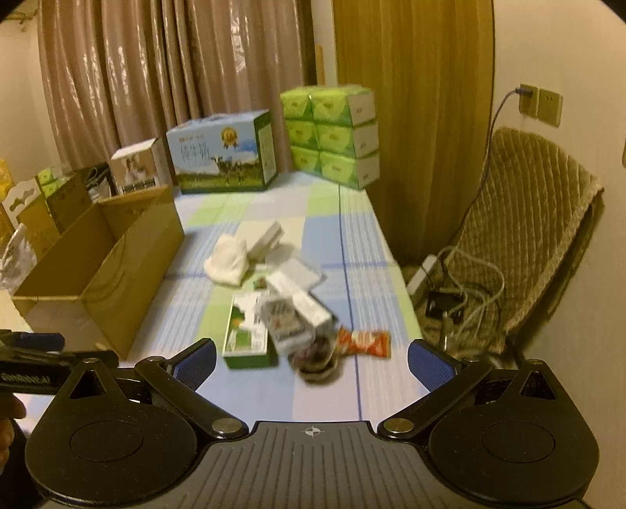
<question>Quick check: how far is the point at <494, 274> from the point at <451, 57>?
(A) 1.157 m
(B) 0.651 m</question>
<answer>B</answer>
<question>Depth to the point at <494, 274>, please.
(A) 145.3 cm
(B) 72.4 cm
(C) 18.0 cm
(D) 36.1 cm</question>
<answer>B</answer>
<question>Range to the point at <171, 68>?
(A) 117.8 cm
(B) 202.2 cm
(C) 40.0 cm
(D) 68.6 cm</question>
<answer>A</answer>
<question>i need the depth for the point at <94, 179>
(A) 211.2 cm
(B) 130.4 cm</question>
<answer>B</answer>
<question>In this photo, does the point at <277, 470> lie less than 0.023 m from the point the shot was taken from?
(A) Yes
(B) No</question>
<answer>B</answer>
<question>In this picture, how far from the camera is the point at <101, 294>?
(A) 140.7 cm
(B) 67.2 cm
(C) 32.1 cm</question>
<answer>C</answer>
